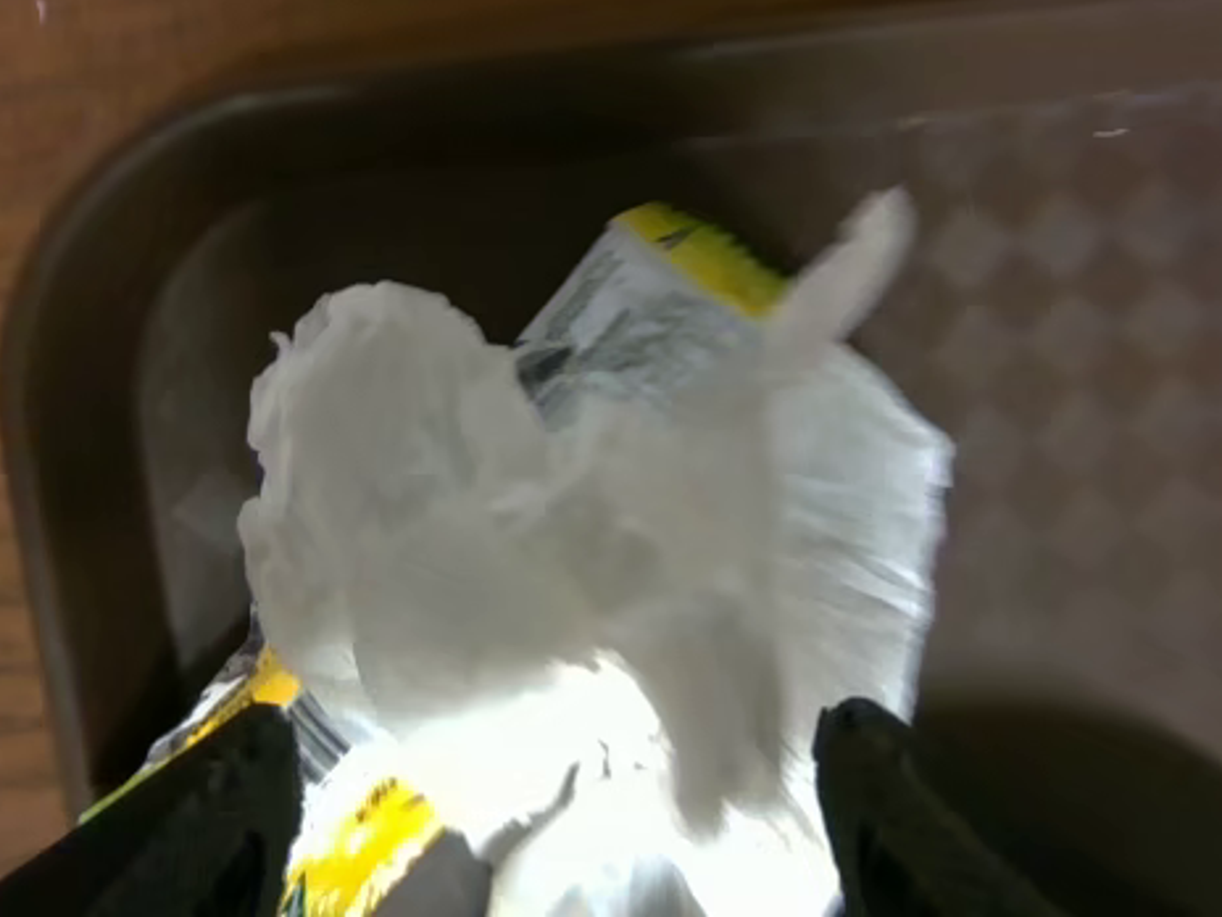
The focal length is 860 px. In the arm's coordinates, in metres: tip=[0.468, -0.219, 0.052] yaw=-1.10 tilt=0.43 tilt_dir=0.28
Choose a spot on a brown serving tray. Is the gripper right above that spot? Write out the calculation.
Brown serving tray: at (1178, 364)
Where the gripper would land: (536, 717)
Error right in the image: about 0.118 m
Error up in the image: about 0.047 m
Image right, in the arm's axes = (cos(yaw), sin(yaw)) = (cos(-1.10), sin(-1.10)) = (0.454, -0.891)
Image up, in the arm's axes = (-sin(yaw), cos(yaw)) = (0.891, 0.454)
Move = error right * image right + error up * image up = 0.118 * (0.454, -0.891) + 0.047 * (0.891, 0.454) = (0.095, -0.084) m
Goal = tip + move = (0.468, -0.219) + (0.095, -0.084) = (0.563, -0.303) m
Length of the move = sqrt(0.095^2 + (-0.084)^2) = 0.127 m
Lined up (within 0.02 m)? 0.127 >= 0.02, so no
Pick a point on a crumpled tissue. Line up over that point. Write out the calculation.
Crumpled tissue: at (546, 575)
Where the gripper would land: (536, 717)
Error right in the image: about 0.001 m
Error up in the image: about 0.017 m
Image right, in the arm's axes = (cos(yaw), sin(yaw)) = (cos(-1.10), sin(-1.10)) = (0.454, -0.891)
Image up, in the arm's axes = (-sin(yaw), cos(yaw)) = (0.891, 0.454)
Move = error right * image right + error up * image up = 0.001 * (0.454, -0.891) + 0.017 * (0.891, 0.454) = (0.016, 0.007) m
Goal = tip + move = (0.468, -0.219) + (0.016, 0.007) = (0.484, -0.212) m
Length of the move = sqrt(0.016^2 + 0.007^2) = 0.017 m
Lined up before moving (within 0.02 m)? 0.017 < 0.02, so yes
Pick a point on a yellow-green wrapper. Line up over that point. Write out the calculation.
Yellow-green wrapper: at (675, 246)
Where the gripper would land: (536, 717)
Error right in the image: about 0.023 m
Error up in the image: about 0.063 m
Image right, in the arm's axes = (cos(yaw), sin(yaw)) = (cos(-1.10), sin(-1.10)) = (0.454, -0.891)
Image up, in the arm's axes = (-sin(yaw), cos(yaw)) = (0.891, 0.454)
Move = error right * image right + error up * image up = 0.023 * (0.454, -0.891) + 0.063 * (0.891, 0.454) = (0.067, 0.008) m
Goal = tip + move = (0.468, -0.219) + (0.067, 0.008) = (0.535, -0.211) m
Length of the move = sqrt(0.067^2 + 0.008^2) = 0.067 m
Lined up before moving (within 0.02 m)? 0.067 >= 0.02, so no
